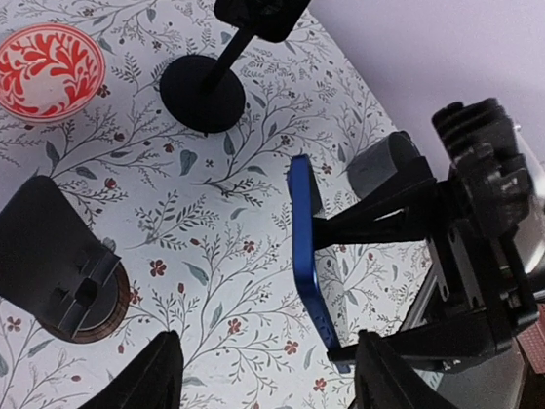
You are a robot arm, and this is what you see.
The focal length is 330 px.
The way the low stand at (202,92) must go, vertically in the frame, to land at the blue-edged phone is down.
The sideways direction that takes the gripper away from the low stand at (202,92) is right.
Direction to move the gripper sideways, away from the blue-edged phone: left.
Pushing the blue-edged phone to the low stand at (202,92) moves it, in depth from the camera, farther
